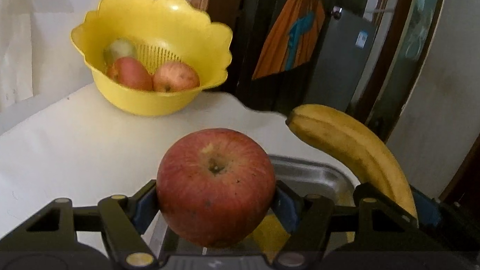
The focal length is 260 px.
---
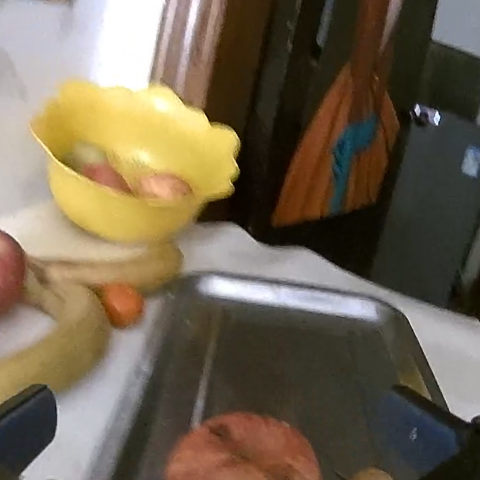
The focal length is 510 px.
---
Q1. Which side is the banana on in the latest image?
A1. Left

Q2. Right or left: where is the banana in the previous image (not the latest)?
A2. Right

